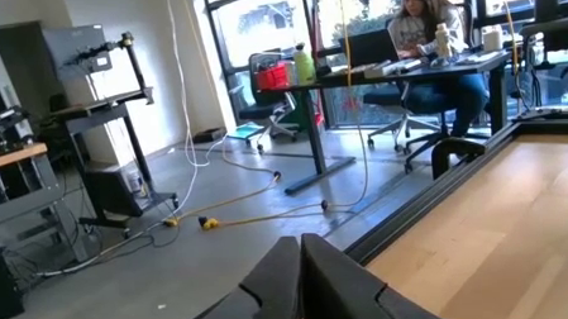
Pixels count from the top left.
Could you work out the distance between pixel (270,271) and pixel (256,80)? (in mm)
About 2916 mm
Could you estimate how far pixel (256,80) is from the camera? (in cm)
About 293.3 cm
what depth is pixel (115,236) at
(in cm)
About 293.1 cm
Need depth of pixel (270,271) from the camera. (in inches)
About 3.2 in
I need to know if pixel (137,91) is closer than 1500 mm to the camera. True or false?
False
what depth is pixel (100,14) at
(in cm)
About 431.5 cm
